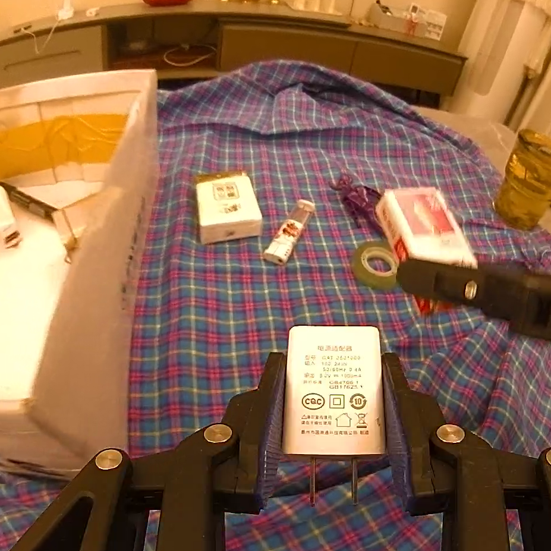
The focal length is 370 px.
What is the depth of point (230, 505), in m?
0.06
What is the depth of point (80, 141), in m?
0.29
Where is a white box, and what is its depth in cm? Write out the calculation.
Location: (227, 206)
Endpoints: (198, 209), (258, 205)
Apparent span = √((258 - 198)² + (209 - 205)²) = 60 px
Actual span ≈ 5.2 cm
Depth = focal length × actual span / apparent span = 370 × 5.2 / 60 = 32.1 cm
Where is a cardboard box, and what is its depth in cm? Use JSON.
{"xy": [419, 225], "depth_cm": 18.3}
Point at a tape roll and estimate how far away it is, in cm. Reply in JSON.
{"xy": [376, 279], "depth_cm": 30.3}
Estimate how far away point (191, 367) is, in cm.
22.2
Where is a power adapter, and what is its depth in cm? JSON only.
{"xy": [333, 413], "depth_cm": 10.0}
